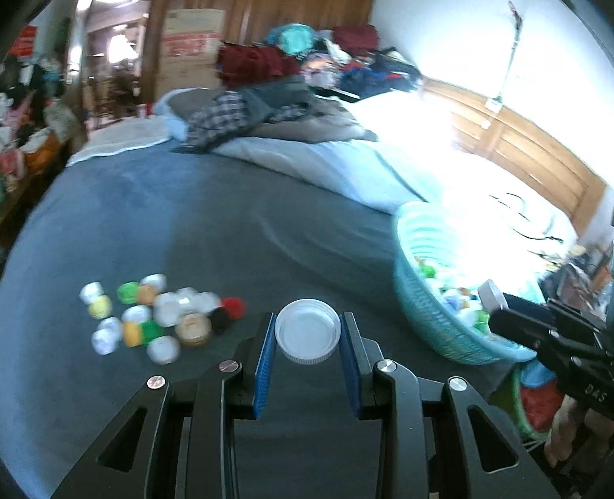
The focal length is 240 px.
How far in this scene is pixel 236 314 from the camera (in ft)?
0.927

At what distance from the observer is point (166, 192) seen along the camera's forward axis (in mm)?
463

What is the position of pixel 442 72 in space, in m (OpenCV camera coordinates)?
(0.891, -1.174, 1.080)

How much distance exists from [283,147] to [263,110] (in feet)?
0.554

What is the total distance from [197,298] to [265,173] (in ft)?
1.408

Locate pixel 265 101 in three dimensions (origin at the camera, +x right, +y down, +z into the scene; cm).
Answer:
(-15.0, -53.9, 75.4)

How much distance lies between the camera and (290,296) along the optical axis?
32.6 centimetres

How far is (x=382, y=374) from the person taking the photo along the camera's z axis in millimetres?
70

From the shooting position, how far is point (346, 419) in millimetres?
210

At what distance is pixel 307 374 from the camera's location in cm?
24.5

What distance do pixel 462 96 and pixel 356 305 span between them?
59.12 inches

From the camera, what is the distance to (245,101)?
0.651m

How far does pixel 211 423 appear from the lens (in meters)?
0.048

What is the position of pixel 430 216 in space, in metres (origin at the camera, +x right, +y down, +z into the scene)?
(0.255, -0.071, 0.448)

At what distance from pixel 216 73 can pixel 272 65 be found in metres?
0.358

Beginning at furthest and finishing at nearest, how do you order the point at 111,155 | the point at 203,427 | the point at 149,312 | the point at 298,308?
the point at 111,155 > the point at 149,312 > the point at 298,308 > the point at 203,427

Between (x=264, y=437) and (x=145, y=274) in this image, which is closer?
(x=264, y=437)

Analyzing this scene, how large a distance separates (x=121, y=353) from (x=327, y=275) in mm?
315

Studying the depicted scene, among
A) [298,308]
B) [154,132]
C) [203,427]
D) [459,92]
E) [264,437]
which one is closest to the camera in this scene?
[203,427]

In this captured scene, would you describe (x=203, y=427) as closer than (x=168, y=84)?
Yes

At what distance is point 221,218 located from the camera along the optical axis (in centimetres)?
43.3

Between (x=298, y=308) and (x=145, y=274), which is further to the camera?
(x=145, y=274)

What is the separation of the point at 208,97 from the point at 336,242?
0.756 meters
